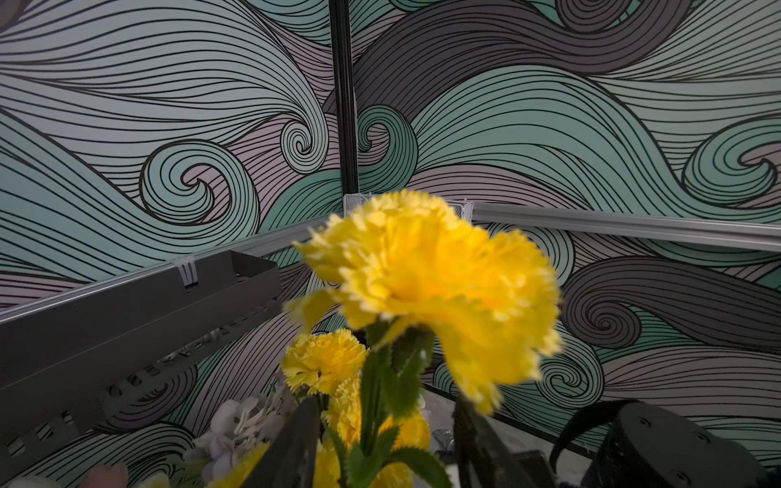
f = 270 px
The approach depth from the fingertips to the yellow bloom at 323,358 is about 3.9 inches.
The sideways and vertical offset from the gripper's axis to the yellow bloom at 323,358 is 2.0 inches left and 3.4 inches down.
